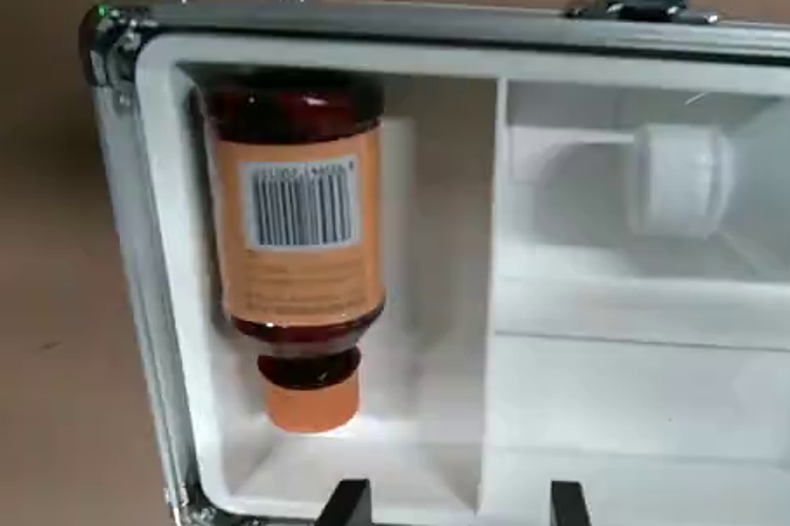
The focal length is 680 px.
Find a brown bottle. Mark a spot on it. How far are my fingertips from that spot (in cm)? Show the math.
Where the fingertips would meet: pixel (462, 514), depth ≈ 15.6 cm
Brown bottle: pixel (292, 134), depth ≈ 15.5 cm
Forward = object depth − fingertip depth = 15.5 − 15.6 = -0.1 cm
Right of the fingertips ≈ -3.9 cm
Down from the fingertips ≈ -8.8 cm
Distance = √(forward² + right² + down²) = √((-0.1)² + (-3.9)² + (-8.8)²) = 9.6 cm
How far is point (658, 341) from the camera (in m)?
0.191
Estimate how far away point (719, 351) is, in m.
0.220
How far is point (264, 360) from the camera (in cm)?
19.2
